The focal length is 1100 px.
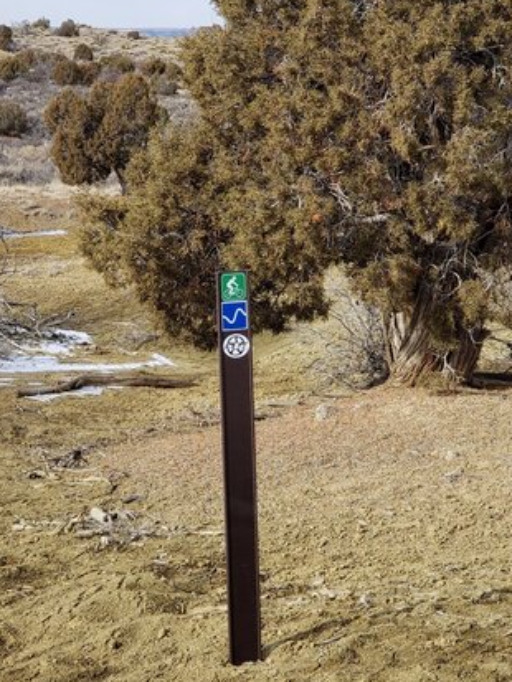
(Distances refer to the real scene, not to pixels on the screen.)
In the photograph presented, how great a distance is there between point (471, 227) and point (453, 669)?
5.46m

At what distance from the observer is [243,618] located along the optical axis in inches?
176

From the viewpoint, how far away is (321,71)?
9.45 meters

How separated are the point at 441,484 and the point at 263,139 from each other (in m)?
4.02

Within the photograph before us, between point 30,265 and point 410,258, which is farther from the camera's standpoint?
point 30,265

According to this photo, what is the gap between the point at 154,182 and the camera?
10.5 m

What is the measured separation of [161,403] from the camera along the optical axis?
13.1 meters

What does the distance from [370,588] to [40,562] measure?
2.05 meters

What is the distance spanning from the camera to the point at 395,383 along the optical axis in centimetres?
1078

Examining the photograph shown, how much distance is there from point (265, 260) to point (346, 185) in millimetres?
958

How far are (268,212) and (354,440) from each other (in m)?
2.15

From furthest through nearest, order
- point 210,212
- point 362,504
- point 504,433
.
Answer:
1. point 210,212
2. point 504,433
3. point 362,504

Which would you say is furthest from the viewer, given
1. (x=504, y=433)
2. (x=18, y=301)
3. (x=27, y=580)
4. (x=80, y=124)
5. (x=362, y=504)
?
(x=80, y=124)

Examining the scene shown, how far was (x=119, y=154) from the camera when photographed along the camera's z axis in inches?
1276

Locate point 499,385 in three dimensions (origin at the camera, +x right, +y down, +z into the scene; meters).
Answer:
(2.41, 0.44, 10.89)

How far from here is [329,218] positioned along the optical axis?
9476 millimetres

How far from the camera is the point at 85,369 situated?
53.2 feet

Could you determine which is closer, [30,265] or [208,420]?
[208,420]

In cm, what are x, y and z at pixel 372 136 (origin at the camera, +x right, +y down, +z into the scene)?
(98, -171, 935)

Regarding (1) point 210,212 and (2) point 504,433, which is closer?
(2) point 504,433

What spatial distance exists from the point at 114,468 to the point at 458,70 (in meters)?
4.21

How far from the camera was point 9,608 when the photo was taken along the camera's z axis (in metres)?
5.64

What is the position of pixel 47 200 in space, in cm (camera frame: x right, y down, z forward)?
(-640, -429, 3405)
